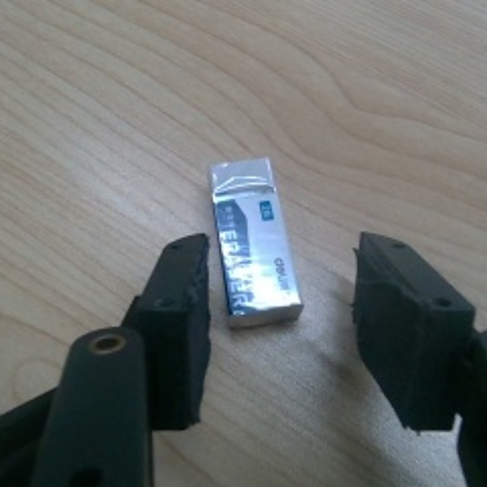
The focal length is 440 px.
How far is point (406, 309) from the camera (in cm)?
7.4
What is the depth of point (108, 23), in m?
0.16
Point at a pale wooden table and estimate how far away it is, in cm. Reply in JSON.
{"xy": [475, 122], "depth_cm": 13.9}
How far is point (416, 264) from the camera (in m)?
0.08
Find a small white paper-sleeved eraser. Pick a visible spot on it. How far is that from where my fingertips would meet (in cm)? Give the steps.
Where the fingertips would meet: pixel (279, 268), depth: about 11.2 cm
Small white paper-sleeved eraser: pixel (254, 244), depth: about 11.0 cm
Ahead = object depth - fingertip depth = 11.0 - 11.2 = -0.2 cm
Right of the fingertips: about -0.6 cm
Down from the fingertips: about -0.6 cm
Total distance = sqrt(ahead^2 + right^2 + down^2) = sqrt((-0.2)^2 + (-0.6)^2 + (-0.6)^2) = 0.9 cm
